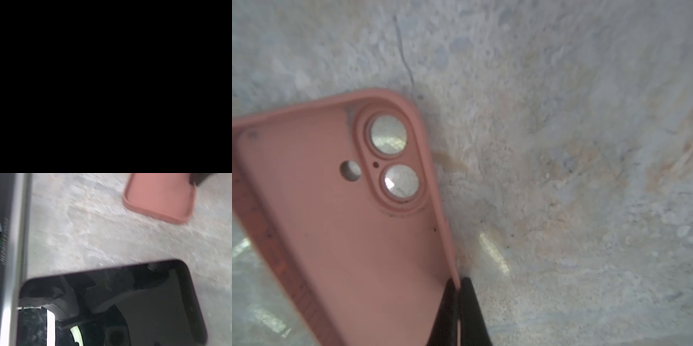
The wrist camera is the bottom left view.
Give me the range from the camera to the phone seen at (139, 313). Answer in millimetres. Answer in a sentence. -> From where the picture was taken, the phone seen at (139, 313) is about 156 millimetres away.
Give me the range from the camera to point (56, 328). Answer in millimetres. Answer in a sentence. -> From where the picture was taken, point (56, 328) is about 150 millimetres away.
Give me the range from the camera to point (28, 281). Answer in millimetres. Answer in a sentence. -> From where the picture was taken, point (28, 281) is about 160 millimetres away.
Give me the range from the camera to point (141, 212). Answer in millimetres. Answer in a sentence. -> From where the picture was taken, point (141, 212) is about 191 millimetres away.
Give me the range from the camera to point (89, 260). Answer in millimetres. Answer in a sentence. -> From where the picture was taken, point (89, 260) is about 173 millimetres away.
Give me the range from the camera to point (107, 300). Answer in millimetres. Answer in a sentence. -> From where the picture was taken, point (107, 300) is about 158 millimetres away.
